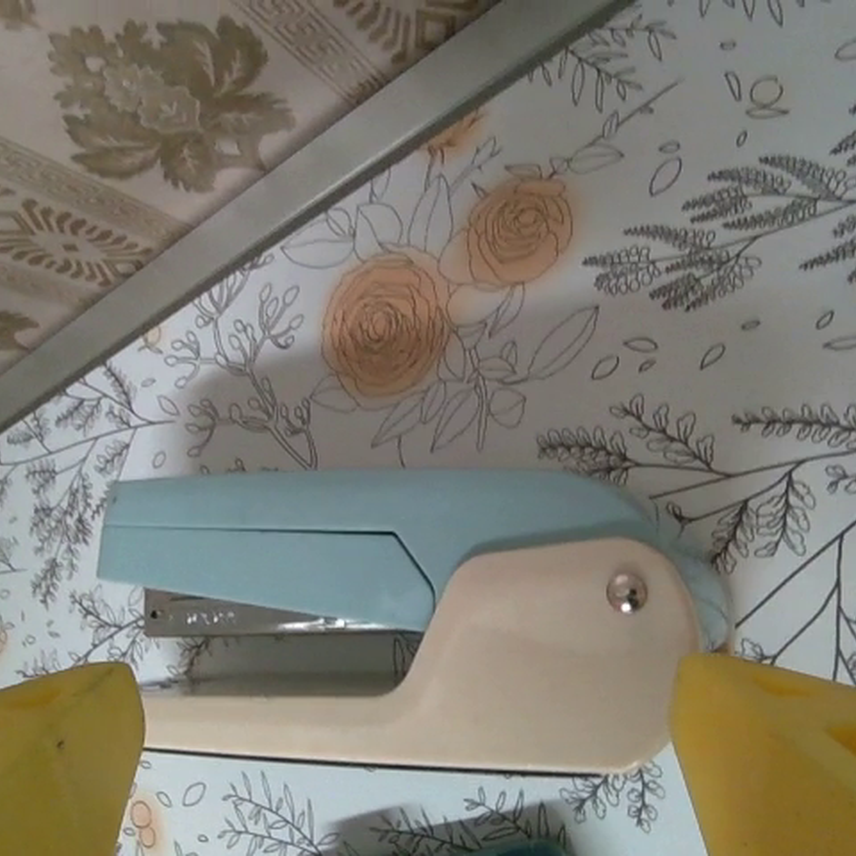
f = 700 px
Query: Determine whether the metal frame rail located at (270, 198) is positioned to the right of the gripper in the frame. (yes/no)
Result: no
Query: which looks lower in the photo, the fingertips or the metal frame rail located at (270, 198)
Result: The fingertips are lower in the photo.
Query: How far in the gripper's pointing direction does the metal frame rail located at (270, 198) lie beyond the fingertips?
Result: About 5.9in along the axis.
